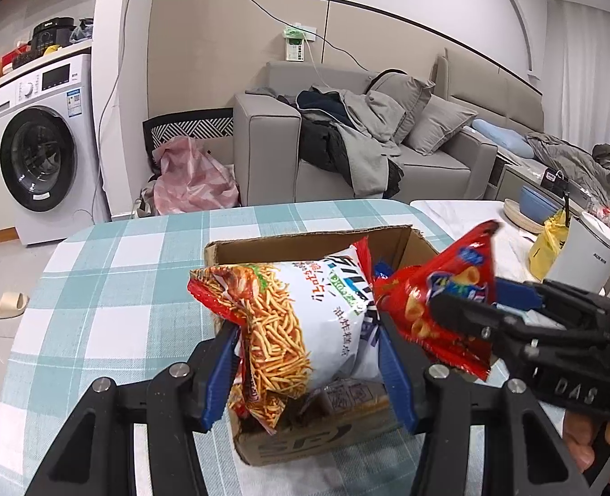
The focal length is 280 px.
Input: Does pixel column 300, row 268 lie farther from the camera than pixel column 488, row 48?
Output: no
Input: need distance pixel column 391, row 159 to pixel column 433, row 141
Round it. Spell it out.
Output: forty-six centimetres
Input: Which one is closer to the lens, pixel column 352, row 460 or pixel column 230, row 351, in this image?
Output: pixel column 230, row 351
